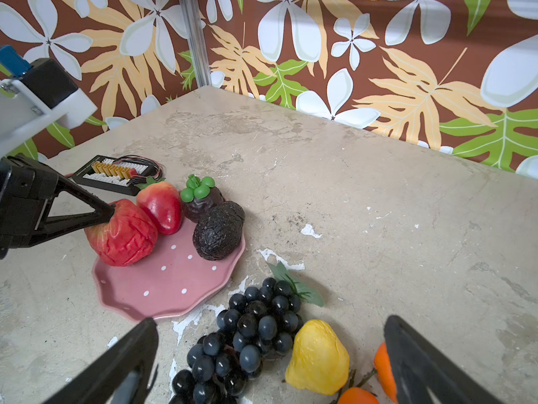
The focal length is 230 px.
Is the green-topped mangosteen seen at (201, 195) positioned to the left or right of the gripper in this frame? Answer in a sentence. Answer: To reach the green-topped mangosteen seen at (201, 195), the hand has to go left.
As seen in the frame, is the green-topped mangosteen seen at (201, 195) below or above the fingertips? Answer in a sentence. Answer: The green-topped mangosteen seen at (201, 195) appears above the fingertips in the frame.
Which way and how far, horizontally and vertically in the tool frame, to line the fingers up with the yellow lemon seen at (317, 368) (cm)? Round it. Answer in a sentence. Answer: In gripper coordinates, pointing the fingers straight at the yellow lemon seen at (317, 368) calls for a shift of 4 cm to the right and 11 cm down.
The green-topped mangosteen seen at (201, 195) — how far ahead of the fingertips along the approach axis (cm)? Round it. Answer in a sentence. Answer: The forward distance from the fingertips along the gripper's axis to the green-topped mangosteen seen at (201, 195) is 21 cm.
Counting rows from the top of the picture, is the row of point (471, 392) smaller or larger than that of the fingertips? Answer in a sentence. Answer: The row number is larger for point (471, 392).
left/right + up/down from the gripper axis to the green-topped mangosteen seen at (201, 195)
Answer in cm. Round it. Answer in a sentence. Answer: The in-plane displacement from the gripper axis to the green-topped mangosteen seen at (201, 195) amounts to 9 cm to the left and 4 cm down.
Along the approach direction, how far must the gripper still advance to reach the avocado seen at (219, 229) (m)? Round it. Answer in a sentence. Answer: Along where the gripper points, the separation between its tips and the avocado seen at (219, 229) is 0.17 m.
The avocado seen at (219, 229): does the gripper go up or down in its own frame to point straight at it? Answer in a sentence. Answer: To aim directly at the avocado seen at (219, 229), the end effector must shift, in its own frame, down.
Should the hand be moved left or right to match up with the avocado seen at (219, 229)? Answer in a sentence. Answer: The lateral correction needed for the avocado seen at (219, 229) is to the left.
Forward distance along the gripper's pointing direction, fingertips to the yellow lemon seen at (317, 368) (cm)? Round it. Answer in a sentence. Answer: To be level with the yellow lemon seen at (317, 368), the gripper must still advance 5 cm.
